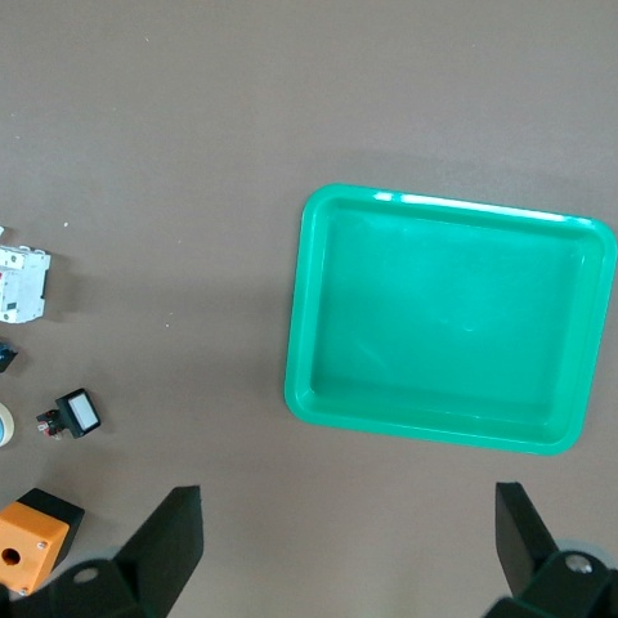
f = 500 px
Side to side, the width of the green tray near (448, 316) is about 329 mm.
